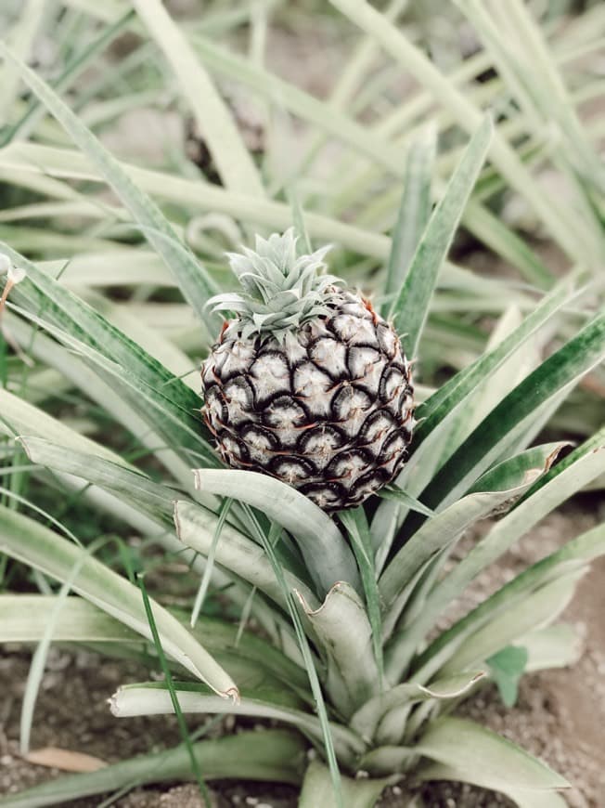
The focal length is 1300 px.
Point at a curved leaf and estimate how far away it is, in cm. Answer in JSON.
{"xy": [290, 517], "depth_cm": 70.0}
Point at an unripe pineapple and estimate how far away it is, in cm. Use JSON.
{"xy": [307, 380], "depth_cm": 69.4}
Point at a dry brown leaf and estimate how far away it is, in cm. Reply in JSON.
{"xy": [64, 760], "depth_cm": 90.5}
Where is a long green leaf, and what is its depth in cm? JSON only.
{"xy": [214, 704], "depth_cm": 76.1}
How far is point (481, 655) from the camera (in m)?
0.842
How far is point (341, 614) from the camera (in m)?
0.727
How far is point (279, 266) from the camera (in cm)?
72.2
